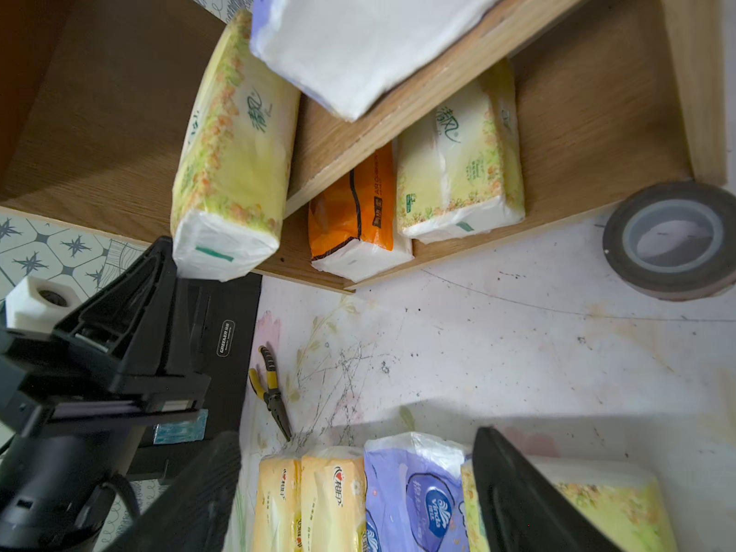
How far left or right should I steer the arm to line up with the brown tape roll at 678,240 in centimetres? Roughly is fine. Answer: right 19 cm
Given the wrist camera frame, should the end effector be moved up or down to point directly at the brown tape roll at 678,240? Answer: up
How much approach distance remains between the fingertips and the bright orange tissue pack at 354,215 in centimetres? Roughly is fine. Answer: 21 cm
